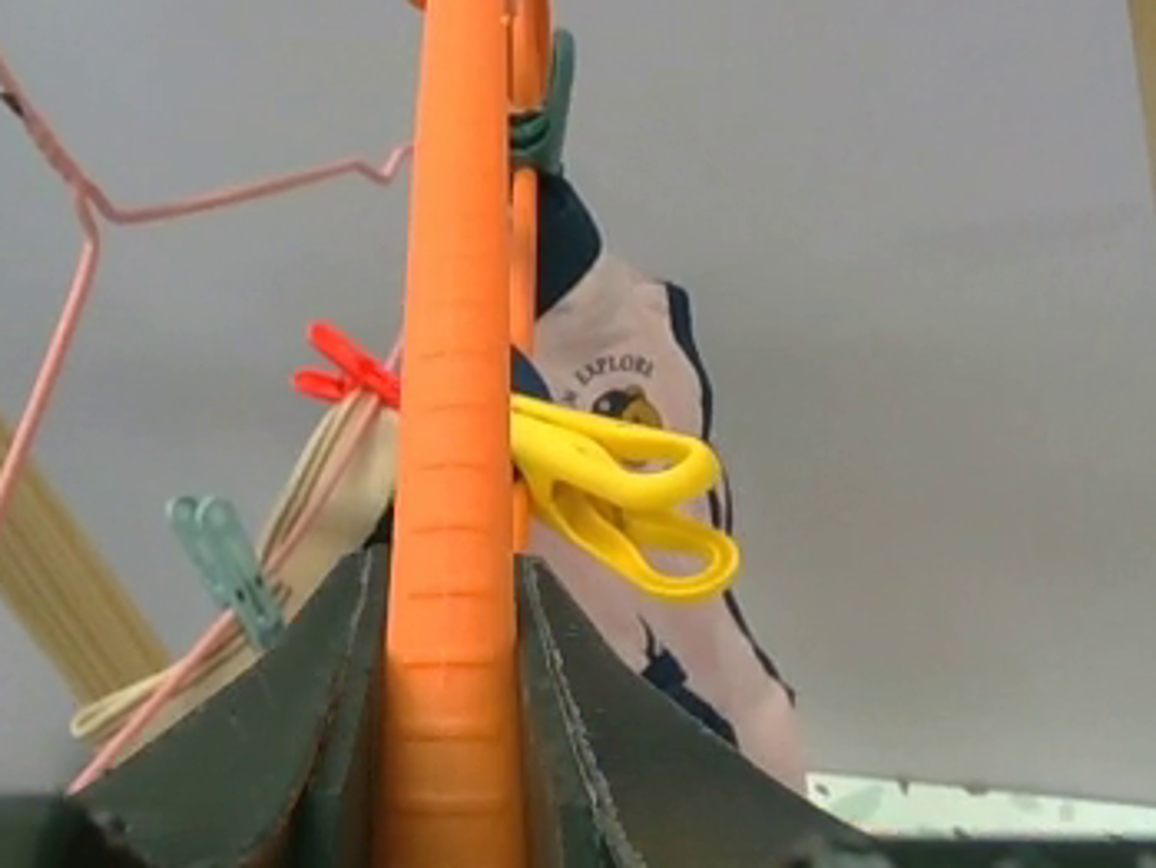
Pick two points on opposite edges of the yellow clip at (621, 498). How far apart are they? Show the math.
Real span: about 2.3 cm
Edges: (606, 560), (639, 425)
Apparent span = sqrt((639 - 606)^2 + (560 - 425)^2) = 139 px
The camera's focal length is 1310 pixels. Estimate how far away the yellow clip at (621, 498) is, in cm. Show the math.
Distance from the camera = focal length * real span / apparent span = 1310 * 2.3 / 139 = 21.7 cm
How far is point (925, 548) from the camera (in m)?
0.583
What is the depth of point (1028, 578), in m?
0.568
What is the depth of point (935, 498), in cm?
56.4
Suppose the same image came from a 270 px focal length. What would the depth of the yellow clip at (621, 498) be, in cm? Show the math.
Distance from the camera = focal length * real span / apparent span = 270 * 2.3 / 139 = 4.5 cm
